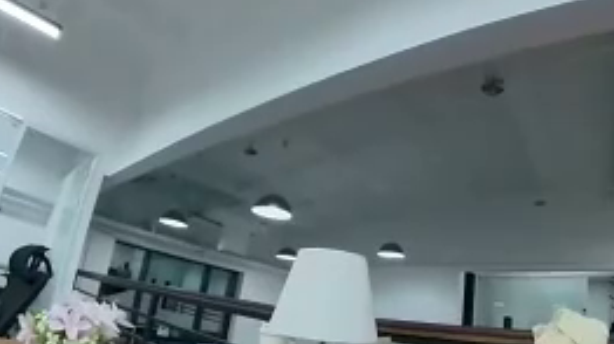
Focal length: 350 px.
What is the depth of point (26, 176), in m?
3.180
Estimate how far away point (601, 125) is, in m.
3.487
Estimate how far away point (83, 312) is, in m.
0.535
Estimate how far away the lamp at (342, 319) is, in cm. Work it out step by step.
Physical span ≈ 19.1 cm
Opposite edges: (282, 292), (376, 334)
Span in pixels = √((376 − 282)² + (334 − 292)²) = 103 px
Depth = focal length × physical span / span in pixels = 350 × 19.1 / 103 = 64.9 cm
